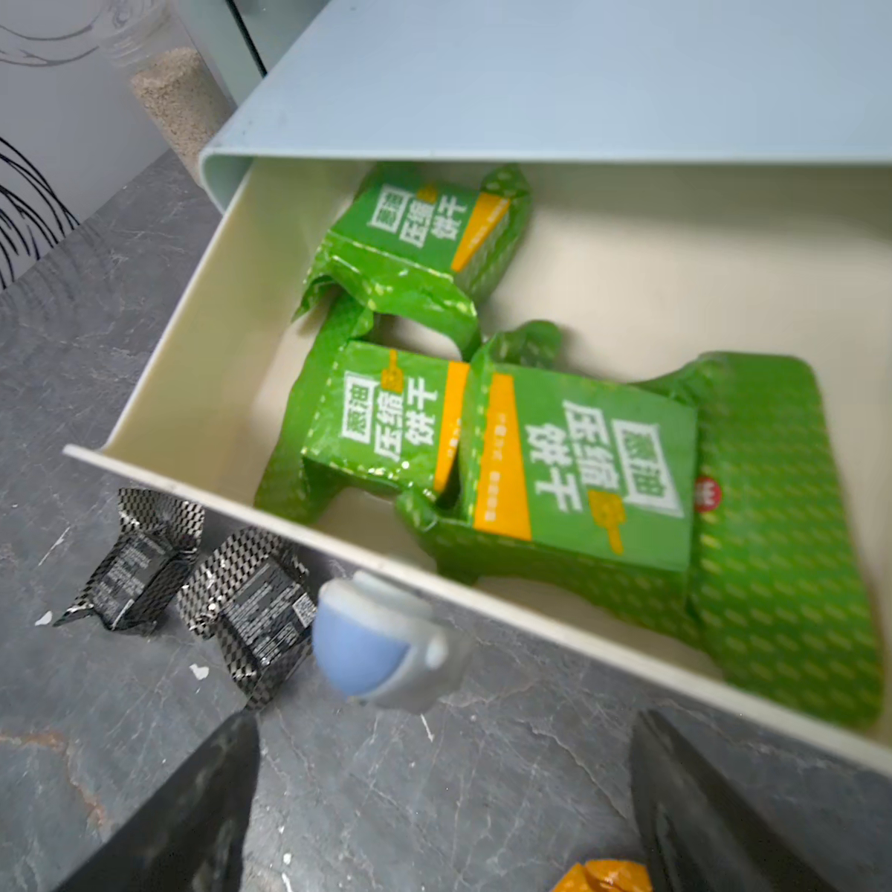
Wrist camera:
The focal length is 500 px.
Operator: Where is the green crinkly foil packets at x=581, y=456 left-right relative to the gripper fingers, and how far?
(A) right by 0.025 meters
(B) left by 0.025 meters
Robot: (A)
Operator: Up or down from the gripper's aim in the wrist cam: how far to the green crinkly foil packets at x=581, y=456?
(A) down by 0.044 meters
(B) up by 0.044 meters
Robot: (B)
Operator: How much more forward travel do the fingers need to be level with the green crinkly foil packets at x=581, y=456?
(A) 0.082 meters
(B) 0.020 meters
(C) 0.041 meters
Robot: (B)
